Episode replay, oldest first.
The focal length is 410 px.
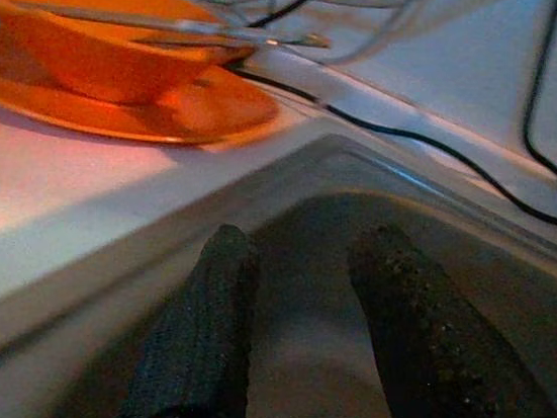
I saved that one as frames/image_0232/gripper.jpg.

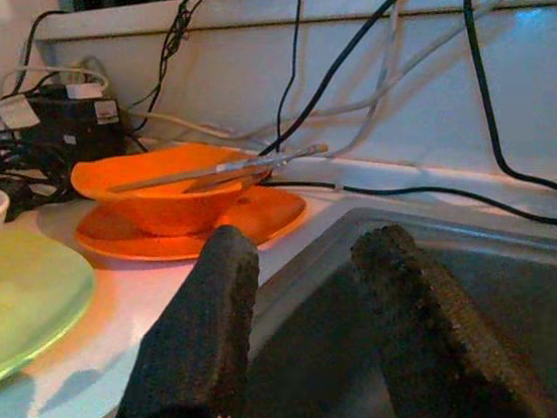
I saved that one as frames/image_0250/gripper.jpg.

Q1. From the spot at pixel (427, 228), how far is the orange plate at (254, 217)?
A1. About 16.7 cm

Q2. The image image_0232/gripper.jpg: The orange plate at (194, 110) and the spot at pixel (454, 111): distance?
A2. About 22.7 cm

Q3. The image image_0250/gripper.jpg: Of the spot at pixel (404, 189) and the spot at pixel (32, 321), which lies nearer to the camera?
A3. The spot at pixel (32, 321)

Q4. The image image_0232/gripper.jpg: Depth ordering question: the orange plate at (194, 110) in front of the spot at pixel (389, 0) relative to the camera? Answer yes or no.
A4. Yes

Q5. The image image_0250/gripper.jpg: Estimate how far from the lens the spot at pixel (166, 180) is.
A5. About 39.3 cm

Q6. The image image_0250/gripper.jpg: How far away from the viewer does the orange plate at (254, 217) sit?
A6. About 40.7 cm

